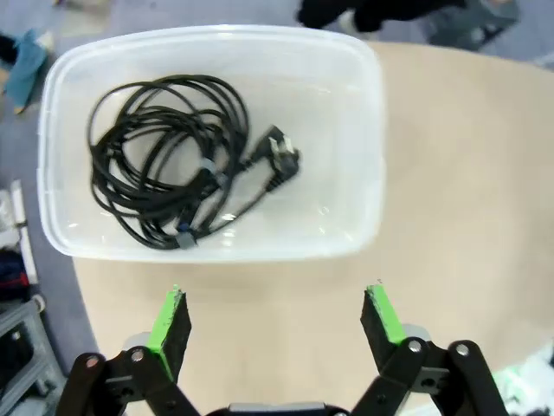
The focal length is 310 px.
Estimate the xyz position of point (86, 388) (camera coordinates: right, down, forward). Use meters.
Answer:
(-0.058, 0.054, 0.073)

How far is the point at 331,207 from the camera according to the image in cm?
39.0

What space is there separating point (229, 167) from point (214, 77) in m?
0.118

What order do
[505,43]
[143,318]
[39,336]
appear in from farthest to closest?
[505,43]
[39,336]
[143,318]

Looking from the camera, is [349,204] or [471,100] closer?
[349,204]

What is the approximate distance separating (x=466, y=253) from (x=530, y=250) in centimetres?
17.2

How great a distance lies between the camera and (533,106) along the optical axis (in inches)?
15.79

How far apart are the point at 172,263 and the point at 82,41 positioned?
4.553ft

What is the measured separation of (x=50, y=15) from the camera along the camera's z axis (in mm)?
1075

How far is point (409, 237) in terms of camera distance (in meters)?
0.408

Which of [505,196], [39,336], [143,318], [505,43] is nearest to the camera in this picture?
[143,318]

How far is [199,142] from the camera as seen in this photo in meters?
0.317

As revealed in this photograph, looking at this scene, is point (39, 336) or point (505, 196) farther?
point (39, 336)

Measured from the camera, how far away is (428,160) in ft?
1.299

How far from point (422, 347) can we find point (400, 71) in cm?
38.9

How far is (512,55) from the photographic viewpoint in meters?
1.255

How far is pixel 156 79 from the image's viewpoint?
325 millimetres

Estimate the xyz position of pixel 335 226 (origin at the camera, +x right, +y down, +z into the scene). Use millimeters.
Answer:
(76, 16, 394)

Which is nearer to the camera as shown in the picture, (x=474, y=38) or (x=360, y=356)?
(x=360, y=356)

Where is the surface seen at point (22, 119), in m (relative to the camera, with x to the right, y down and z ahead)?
(-1.247, -0.464, 1.128)

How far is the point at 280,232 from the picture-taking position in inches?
15.30

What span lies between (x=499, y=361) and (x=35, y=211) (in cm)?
177.1

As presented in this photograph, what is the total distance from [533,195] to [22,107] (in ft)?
6.199
